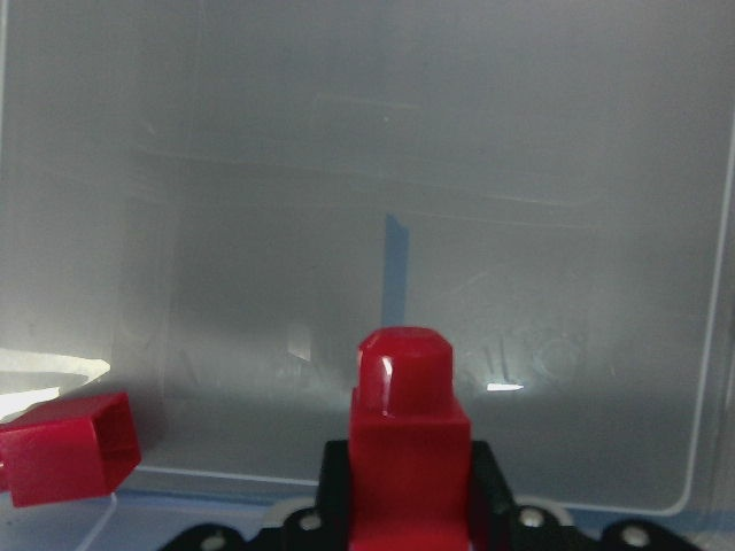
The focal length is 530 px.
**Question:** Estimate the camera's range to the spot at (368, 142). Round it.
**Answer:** Close to 22 centimeters.

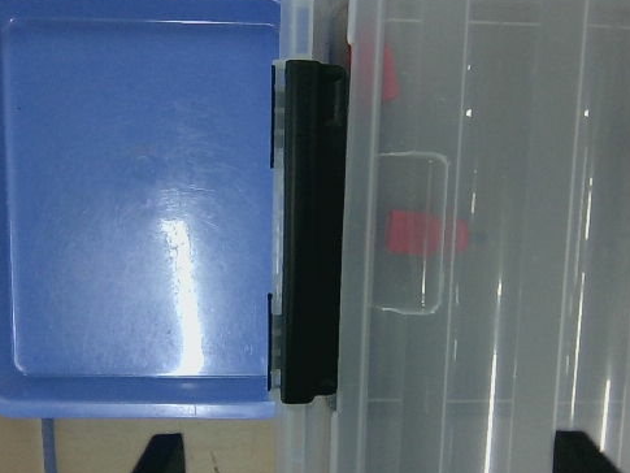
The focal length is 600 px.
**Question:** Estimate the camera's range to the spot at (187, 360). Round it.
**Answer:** Close to 50 centimeters.

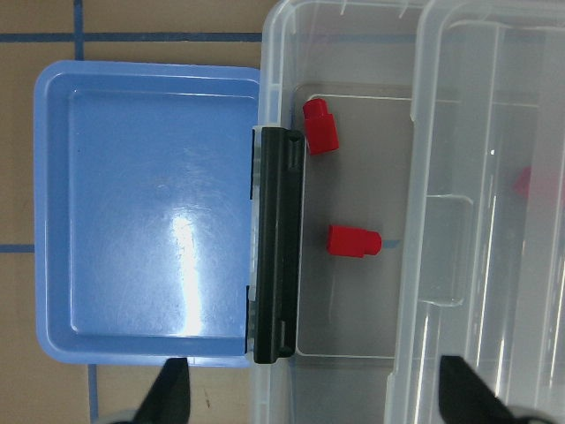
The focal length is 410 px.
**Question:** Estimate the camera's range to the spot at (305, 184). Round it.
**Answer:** Close to 48 centimeters.

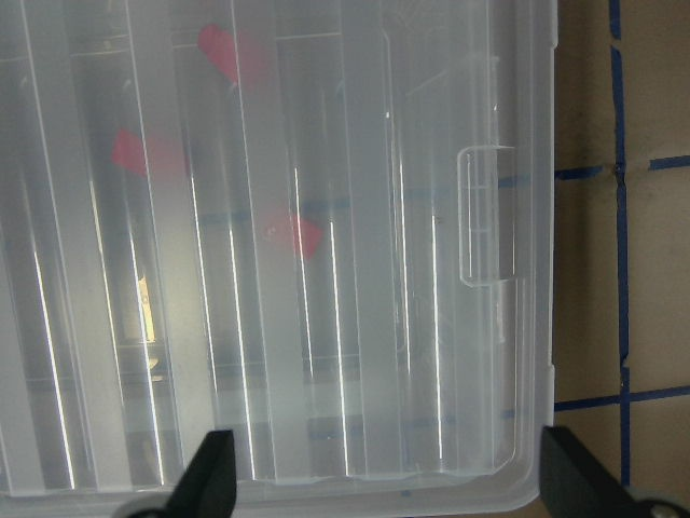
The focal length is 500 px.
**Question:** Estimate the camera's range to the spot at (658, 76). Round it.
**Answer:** Close to 48 centimeters.

